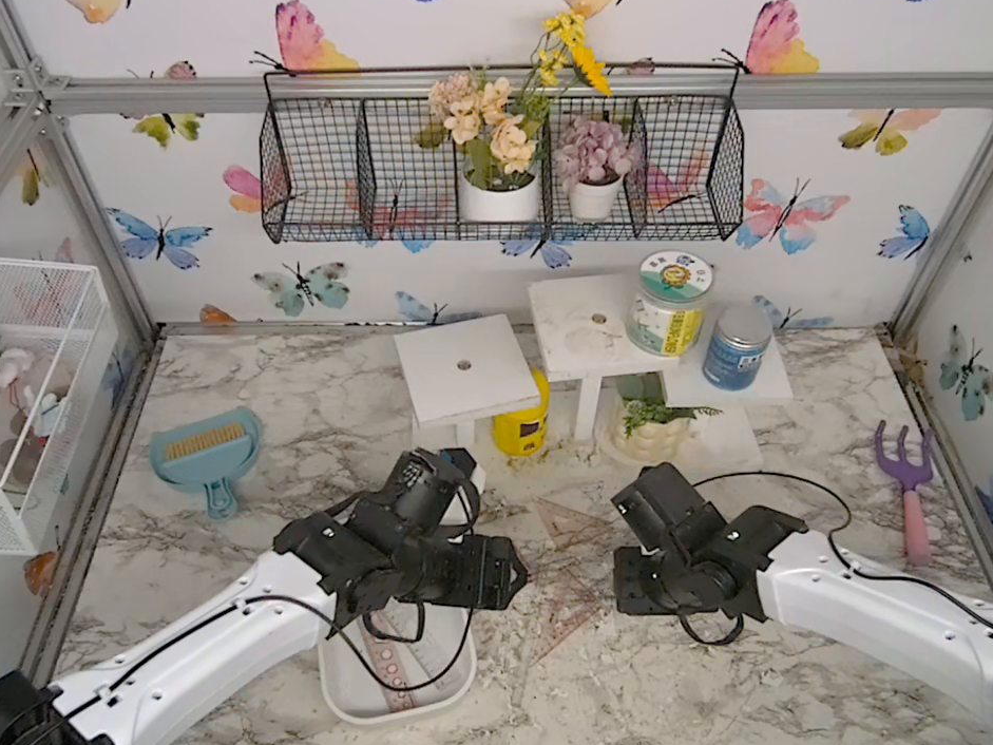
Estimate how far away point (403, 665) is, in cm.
89.9
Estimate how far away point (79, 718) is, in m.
0.436
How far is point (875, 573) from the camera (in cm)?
54.8
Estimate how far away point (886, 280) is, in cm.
117.9
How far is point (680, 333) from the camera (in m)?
0.861
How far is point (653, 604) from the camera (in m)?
0.779
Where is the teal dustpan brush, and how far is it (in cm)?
(194, 457), 106.5 cm
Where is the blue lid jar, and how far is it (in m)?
(732, 356), 0.903 m
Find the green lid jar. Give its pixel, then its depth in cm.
(667, 313), 84.0 cm
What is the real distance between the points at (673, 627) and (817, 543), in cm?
37.4
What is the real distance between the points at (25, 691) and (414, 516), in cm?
29.3
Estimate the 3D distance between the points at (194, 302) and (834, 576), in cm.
101.6
